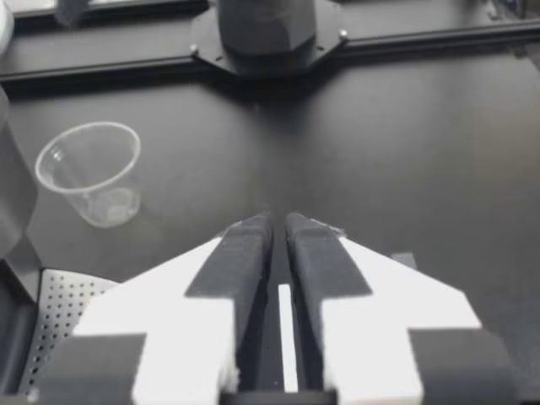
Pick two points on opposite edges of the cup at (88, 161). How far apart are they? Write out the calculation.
True size ≈ 9.5 cm
Edges: (88, 123), (88, 222)
Size in pixels = 222 − 123 = 99 px
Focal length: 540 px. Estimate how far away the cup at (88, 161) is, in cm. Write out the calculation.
Distance from the camera = focal length × true size / size in pixels = 540 × 9.5 / 99 = 51.8 cm
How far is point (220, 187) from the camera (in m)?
0.533
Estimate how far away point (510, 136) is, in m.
0.554
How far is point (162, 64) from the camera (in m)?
0.660
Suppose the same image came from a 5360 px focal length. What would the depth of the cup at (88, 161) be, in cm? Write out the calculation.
Distance from the camera = focal length × true size / size in pixels = 5360 × 9.5 / 99 = 514.3 cm
